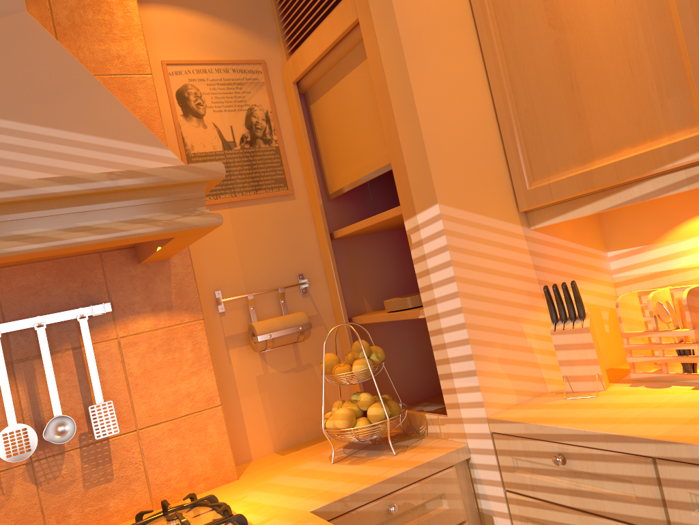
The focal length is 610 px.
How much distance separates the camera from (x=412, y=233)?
1.67 m

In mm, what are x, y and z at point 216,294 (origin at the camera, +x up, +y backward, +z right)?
(-105, -1957, -429)

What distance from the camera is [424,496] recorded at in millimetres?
1535

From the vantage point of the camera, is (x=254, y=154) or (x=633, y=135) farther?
(x=254, y=154)

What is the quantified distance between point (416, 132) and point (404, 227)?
80 centimetres

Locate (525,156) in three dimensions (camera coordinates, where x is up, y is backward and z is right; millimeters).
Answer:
(287, -1637, 477)

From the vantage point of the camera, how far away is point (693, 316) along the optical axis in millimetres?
1431

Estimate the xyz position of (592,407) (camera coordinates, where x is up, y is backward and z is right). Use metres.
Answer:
(-0.34, -1.42, 0.57)

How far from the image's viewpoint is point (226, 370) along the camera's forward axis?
6.37 ft

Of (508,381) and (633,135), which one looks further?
(508,381)

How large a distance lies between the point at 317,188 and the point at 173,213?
2.98 ft

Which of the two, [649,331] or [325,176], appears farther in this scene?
[325,176]

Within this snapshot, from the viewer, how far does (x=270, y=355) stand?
6.63ft

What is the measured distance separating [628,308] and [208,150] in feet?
4.48

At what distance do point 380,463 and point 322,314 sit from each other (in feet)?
2.13

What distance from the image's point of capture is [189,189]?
128cm

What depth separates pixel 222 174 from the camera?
1.28 meters

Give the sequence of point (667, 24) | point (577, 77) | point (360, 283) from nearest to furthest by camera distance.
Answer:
1. point (667, 24)
2. point (577, 77)
3. point (360, 283)

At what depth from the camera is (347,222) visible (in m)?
2.23

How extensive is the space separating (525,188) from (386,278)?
30.1 inches

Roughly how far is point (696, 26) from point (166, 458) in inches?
64.3

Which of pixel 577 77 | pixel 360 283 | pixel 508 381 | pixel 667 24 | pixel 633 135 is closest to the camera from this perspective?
pixel 667 24

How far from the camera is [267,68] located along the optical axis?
2162 mm
